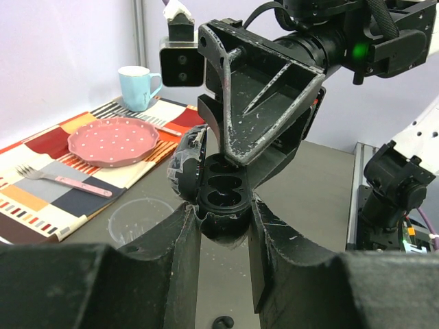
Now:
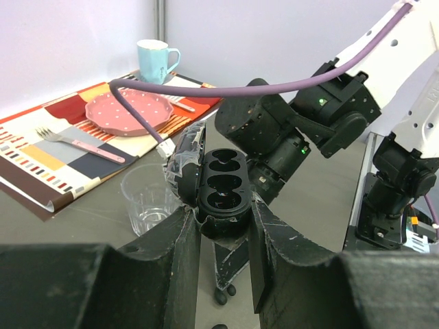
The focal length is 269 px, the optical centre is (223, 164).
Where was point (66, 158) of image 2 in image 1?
[49, 197]
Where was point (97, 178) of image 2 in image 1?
[83, 216]
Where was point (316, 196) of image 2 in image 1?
[311, 214]
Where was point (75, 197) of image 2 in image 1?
[60, 239]
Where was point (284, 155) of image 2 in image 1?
moved
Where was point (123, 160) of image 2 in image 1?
[110, 193]
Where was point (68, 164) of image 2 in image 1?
[52, 202]
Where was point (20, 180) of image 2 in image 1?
[0, 225]
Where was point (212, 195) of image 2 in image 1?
moved
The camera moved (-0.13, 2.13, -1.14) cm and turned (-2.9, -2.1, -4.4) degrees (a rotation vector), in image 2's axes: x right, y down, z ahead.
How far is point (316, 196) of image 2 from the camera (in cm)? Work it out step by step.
Match in image 1: (311, 214)
Lens distortion: small
Without the rotation = (311, 214) rotated by (2.9, 2.1, 4.4) degrees = (318, 208)
Parallax in y = 208 - 196 = 12 px
Pixels from centre = 208 - 164 = 44 px
Depth = (focal length * move down - pixels from centre * move ahead) / parallax = (269 * 2.13 - 44 * (-1.14)) / 12 = (572.97 - (-50.16)) / 12 = 623.13 / 12 = 51.9 cm
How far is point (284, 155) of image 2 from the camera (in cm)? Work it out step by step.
Match in image 1: it moved, so can't triangulate
Depth ≈ 29.8 cm
